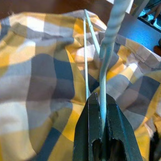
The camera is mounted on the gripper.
Please report how much more distance separates the camera from the spot at pixel 61,61 than from the spot at pixel 109,142. In mm, please.
Answer: 100
Compute the depth of the spot at pixel 57,130 in camera coordinates. In mm, please.
Answer: 138
From where the camera is, is the spot at pixel 47,102 the more distant one compared to the spot at pixel 71,33? Reply YES or NO.
Answer: NO.
distance camera the spot at pixel 121,112
In mm, please.
Answer: 80
I want to know how far the spot at pixel 132,67 is from the camera. In mm, please.
Answer: 182
How far is it from the spot at pixel 47,102 over to the spot at pixel 132,67 (mm)?
Answer: 120
Distance of the spot at pixel 57,130 relative to the spot at pixel 61,61 (mm)?
Answer: 78
